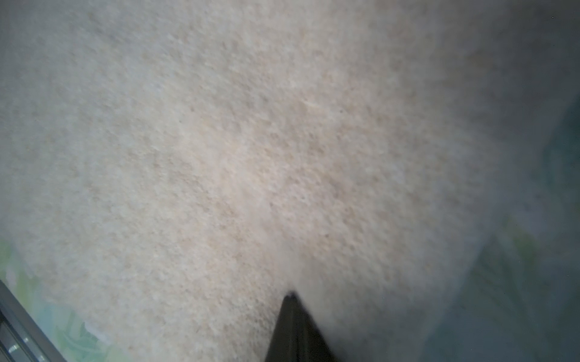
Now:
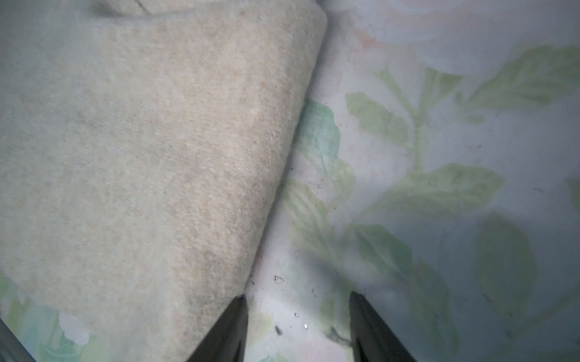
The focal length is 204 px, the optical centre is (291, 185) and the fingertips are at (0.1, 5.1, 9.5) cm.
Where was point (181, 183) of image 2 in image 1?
[288, 175]
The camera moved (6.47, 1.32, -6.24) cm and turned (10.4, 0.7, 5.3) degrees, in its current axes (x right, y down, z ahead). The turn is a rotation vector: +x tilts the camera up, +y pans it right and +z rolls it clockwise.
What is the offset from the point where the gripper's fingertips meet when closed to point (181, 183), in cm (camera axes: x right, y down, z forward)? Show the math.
Match in image 1: (288, 175)
Lens distortion: small
Corrected for the turn = (288, 175) rotated by (-10.4, -0.7, -5.3) degrees = (286, 213)
Shift in x = 286 - 181 = 105 px
Pixels from centre = 286 - 291 = -5 px
Depth = (focal length * move right - pixels from centre * move ahead) / shift = (204 * 6.47 - (-5) * (-6.24)) / 105 = (1319.88 - 31.2) / 105 = 1288.68 / 105 = 12.3 cm
Right of the camera = (x - centre x) * depth / focal length = (181 - 291) * 12.3 / 204 = -6.6 cm
Down from the camera = (y - centre y) * depth / focal length = (183 - 185) * 12.3 / 204 = -0.1 cm
Offset = (right, down, depth) - fingertips = (-6.6, -0.1, 12.3) - (0.1, 5.1, 9.5) = (-6.7, -5.2, 2.8) cm
Between the fingers? no
